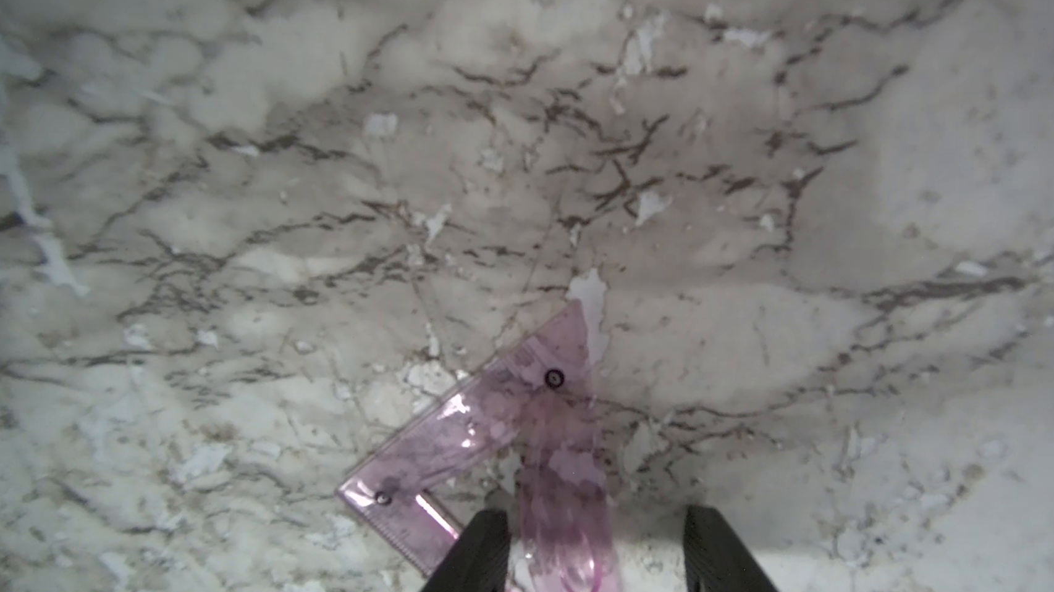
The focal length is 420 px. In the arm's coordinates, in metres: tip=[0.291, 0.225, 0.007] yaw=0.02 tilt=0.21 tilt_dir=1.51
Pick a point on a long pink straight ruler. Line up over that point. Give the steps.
Long pink straight ruler: pixel (531, 398)
Going straight down, the gripper lands at: (588, 532)
Gap right in the picture ≈ -0.012 m
Gap up in the picture ≈ 0.032 m
Picture right, in the arm's axes = (cos(yaw), sin(yaw)) = (cos(0.02), sin(0.02)) = (1.000, 0.020)
Picture up, in the arm's axes = (-sin(yaw), cos(yaw)) = (-0.020, 1.000)
Move = gap right × picture right + gap up × picture up = -0.012 × (1.000, 0.020) + 0.032 × (-0.020, 1.000) = (-0.013, 0.032) m
Target = tip + move = (0.291, 0.225) + (-0.013, 0.032) = (0.278, 0.257) m
Length of the move = √((-0.013)² + 0.032²) = 0.035 m
Lined up to begin with (within 0.02 m)? 0.035 ≥ 0.02, so no
